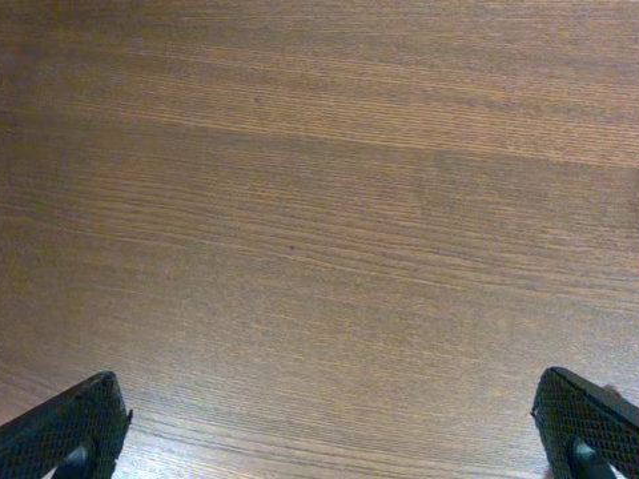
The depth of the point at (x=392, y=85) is 349 millimeters.
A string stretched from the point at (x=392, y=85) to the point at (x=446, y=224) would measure 121 millimeters.
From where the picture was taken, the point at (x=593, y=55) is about 318 millimeters away.
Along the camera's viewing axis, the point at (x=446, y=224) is 334 millimeters out.
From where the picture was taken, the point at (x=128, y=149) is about 395 millimeters away.
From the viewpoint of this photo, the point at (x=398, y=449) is 332 millimeters away.
